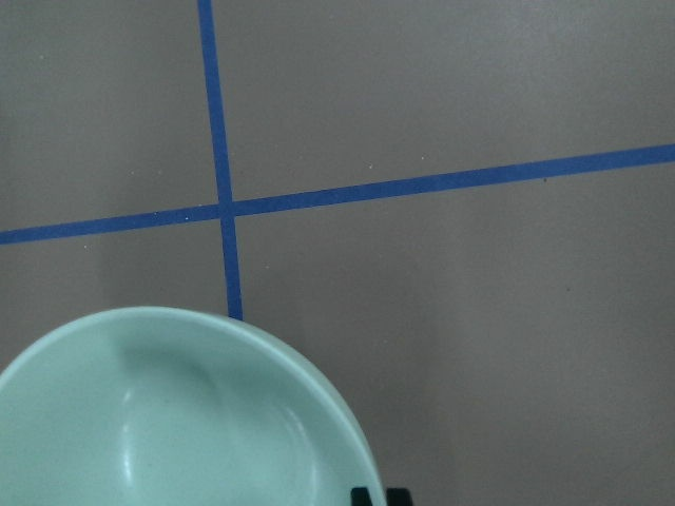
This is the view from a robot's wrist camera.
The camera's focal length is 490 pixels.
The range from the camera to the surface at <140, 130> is 339 mm.
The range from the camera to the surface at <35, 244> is 355 mm.
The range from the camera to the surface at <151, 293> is 336 mm.
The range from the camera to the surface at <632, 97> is 278 mm.
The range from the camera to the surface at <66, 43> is 352 mm.
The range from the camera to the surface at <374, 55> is 308 mm.
